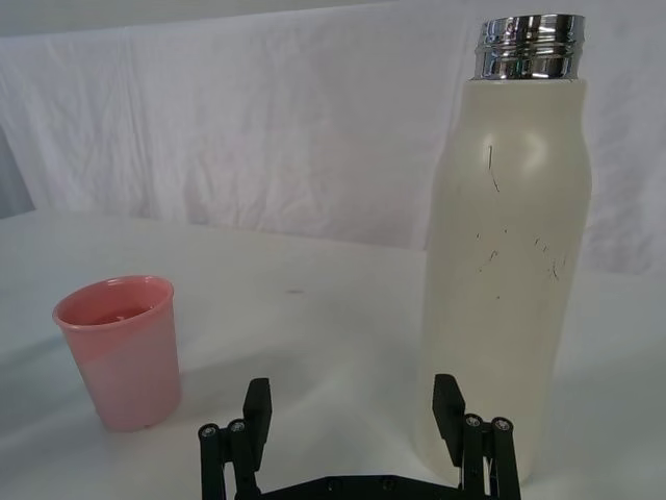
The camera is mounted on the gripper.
Given 0.1 m, is the pink cup @ x=120, y=351 nearer the camera than that? (Y/N)
N.
Tell me how far into the scene point x=215, y=180 sits, measured from the camera. Round it.
The depth is 0.70 m.
Say which is more distant from the camera: point x=338, y=290 or point x=493, y=316.
I think point x=338, y=290.
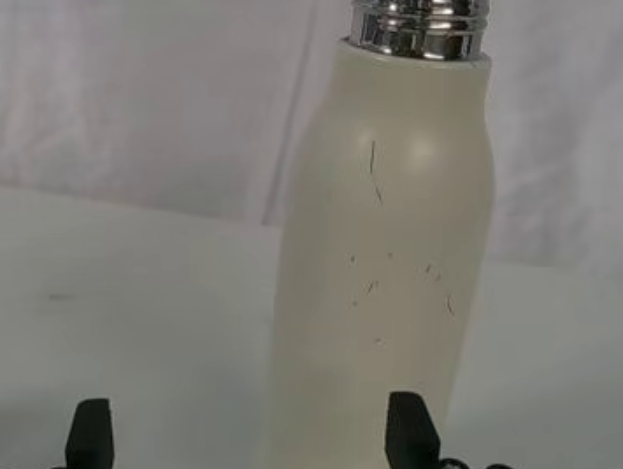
Given 0.1 m, is the cup lid @ x=422, y=16 nearer the camera than that? (Y/N)
N.
Tell me how far into the scene the thermos @ x=376, y=308 sits, measured from the camera. Round it.
The depth is 0.21 m.
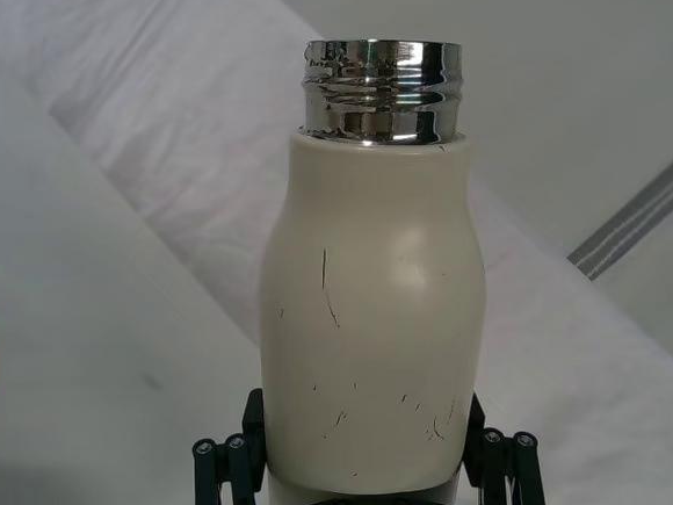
Given 0.048 m, is the cream-white thermos @ x=370, y=351 nearer the camera than that? (Y/N)
N.
Tell me how far into the scene point x=94, y=402 sits, measured from the camera. Round it.
The depth is 0.32 m.
